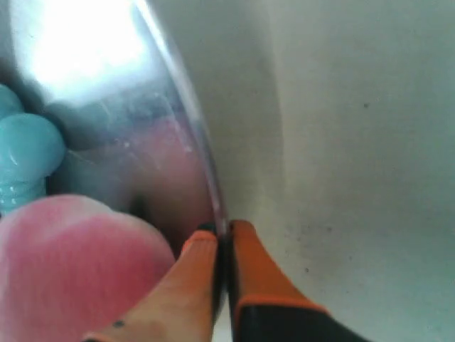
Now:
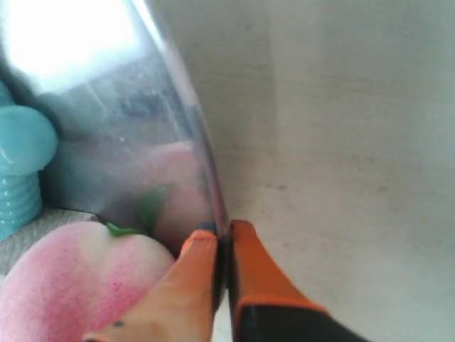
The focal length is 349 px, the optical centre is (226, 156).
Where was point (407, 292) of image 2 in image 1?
hidden
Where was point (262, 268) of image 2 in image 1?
on the gripper
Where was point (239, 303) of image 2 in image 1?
on the gripper
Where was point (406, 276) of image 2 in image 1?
hidden
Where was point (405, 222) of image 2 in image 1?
hidden
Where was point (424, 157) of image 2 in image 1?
[233, 178]
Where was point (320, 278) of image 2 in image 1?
hidden
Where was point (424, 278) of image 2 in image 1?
hidden
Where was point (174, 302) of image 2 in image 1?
on the gripper
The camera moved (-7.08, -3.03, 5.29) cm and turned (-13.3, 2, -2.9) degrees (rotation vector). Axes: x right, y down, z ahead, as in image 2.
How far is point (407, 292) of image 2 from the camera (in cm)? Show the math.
Same point in image 1: hidden, so can't triangulate
Estimated depth ~ 14.1 cm
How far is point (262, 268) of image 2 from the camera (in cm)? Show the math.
Same point in image 1: it moves with the camera, so can't triangulate
Estimated depth ~ 8.8 cm
